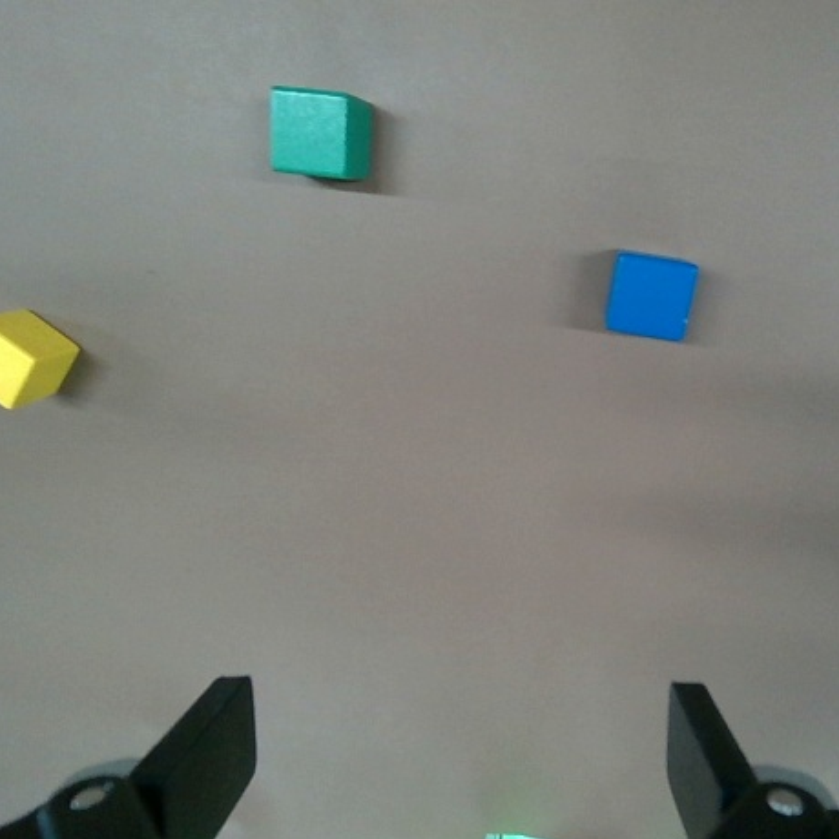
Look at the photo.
how much left or right till im lined up with the blue block at pixel <650, 300>
Give it in cm.
To be in line with the blue block at pixel <650, 300>, the fingertips should slide 10.0cm to the right.

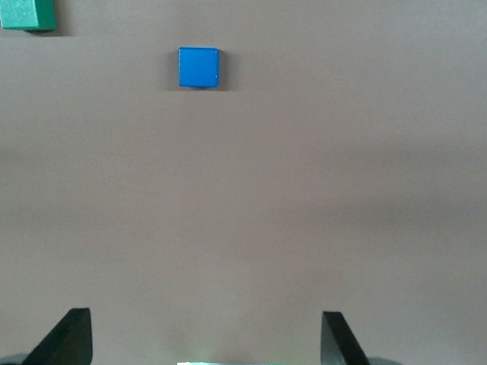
how much left or right till im lined up with the blue block at pixel <196, 61>
Give it in cm.
To be in line with the blue block at pixel <196, 61>, the fingertips should slide 3.7cm to the left.

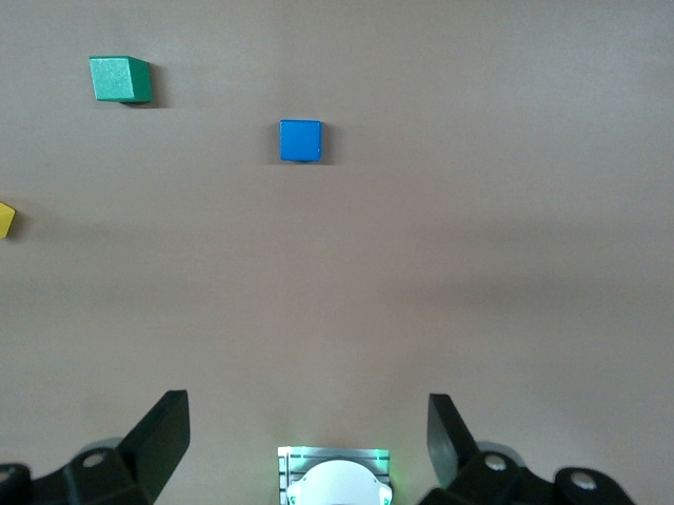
how much left or right till im lined up with the blue block at pixel <298, 134>
Give it in cm.
To be in line with the blue block at pixel <298, 134>, the fingertips should slide 3.7cm to the left.

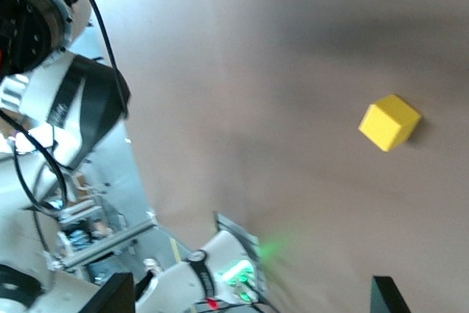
how much left or right till im lined up with the yellow block
Give it in cm.
To be in line with the yellow block, the fingertips should slide 15.0cm to the right.

